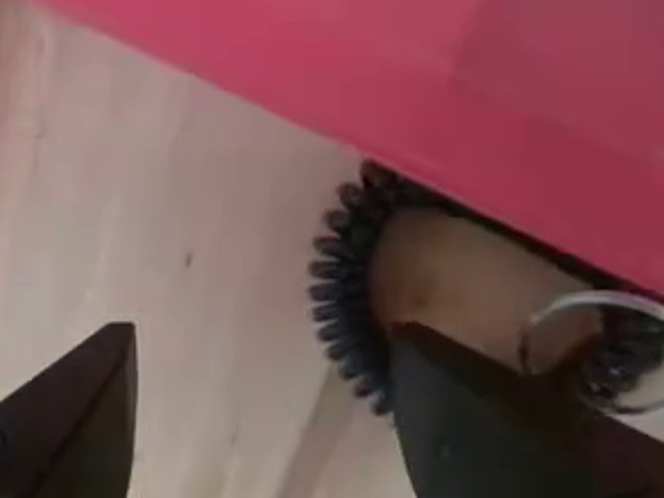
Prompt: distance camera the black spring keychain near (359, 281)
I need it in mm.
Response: Around 116 millimeters

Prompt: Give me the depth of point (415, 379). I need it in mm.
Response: Around 99 millimeters

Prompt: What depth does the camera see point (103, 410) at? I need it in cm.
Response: Around 7.8 centimeters

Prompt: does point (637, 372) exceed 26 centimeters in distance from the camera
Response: No

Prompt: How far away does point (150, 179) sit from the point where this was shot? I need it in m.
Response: Around 0.119 meters

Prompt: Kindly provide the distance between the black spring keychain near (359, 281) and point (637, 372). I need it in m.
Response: Around 0.041 meters

